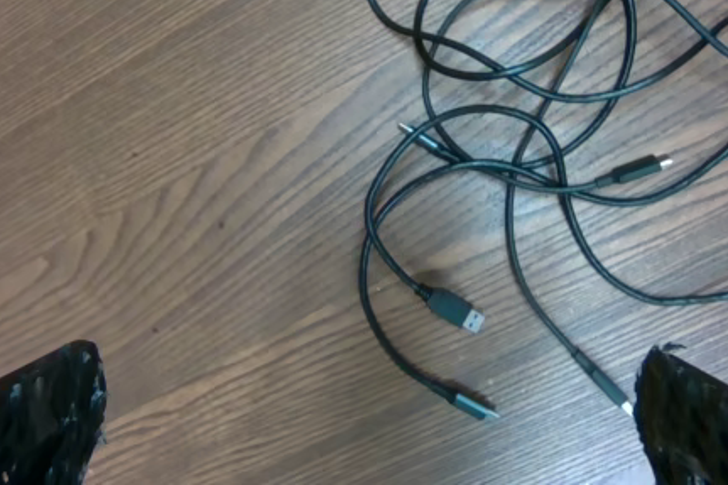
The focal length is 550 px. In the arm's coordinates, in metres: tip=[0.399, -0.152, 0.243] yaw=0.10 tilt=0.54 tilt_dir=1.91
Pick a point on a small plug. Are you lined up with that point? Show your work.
Small plug: pixel (450, 306)
Going straight down, the gripper lands at: (430, 261)
Error right in the image ≈ 0.013 m
Error up in the image ≈ -0.025 m
Image right, in the arm's axes = (cos(yaw), sin(yaw)) = (cos(0.10), sin(0.10)) = (0.995, 0.100)
Image up, in the arm's axes = (-sin(yaw), cos(yaw)) = (-0.100, 0.995)
Move = error right × image right + error up × image up = 0.013 × (0.995, 0.100) + (-0.025) × (-0.100, 0.995) = (0.015, -0.024) m
New position = tip + move = (0.399, -0.152) + (0.015, -0.024) = (0.414, -0.176) m
Distance to move = √(0.015² + (-0.024)²) = 0.028 m
Lined up (within 0.02 m)? 0.028 ≥ 0.02, so no
